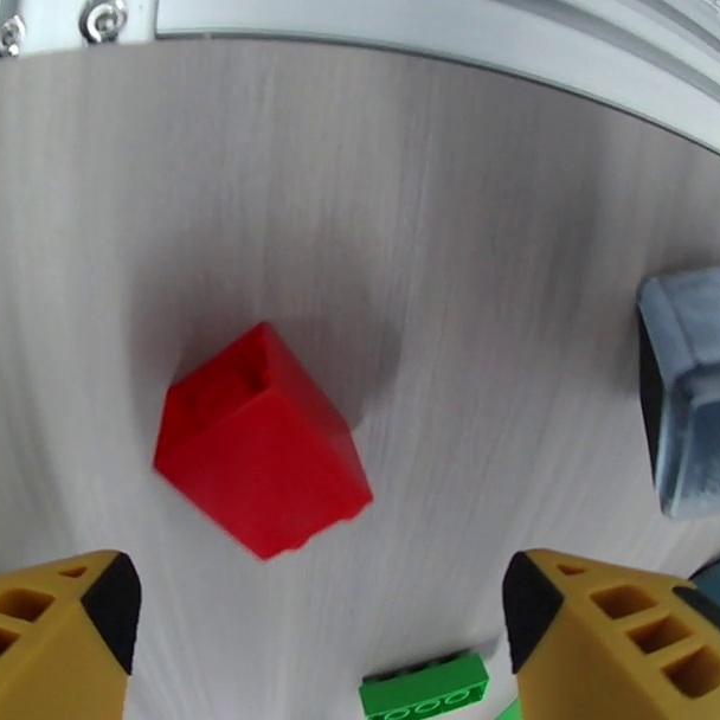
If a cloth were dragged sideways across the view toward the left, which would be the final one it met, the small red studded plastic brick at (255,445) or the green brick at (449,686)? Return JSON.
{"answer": "the small red studded plastic brick"}
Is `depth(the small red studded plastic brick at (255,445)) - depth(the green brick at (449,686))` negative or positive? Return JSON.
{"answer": "negative"}
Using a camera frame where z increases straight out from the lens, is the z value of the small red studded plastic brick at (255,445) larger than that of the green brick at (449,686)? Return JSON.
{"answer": "no"}
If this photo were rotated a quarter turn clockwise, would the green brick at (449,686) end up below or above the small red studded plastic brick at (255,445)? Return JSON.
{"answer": "below"}
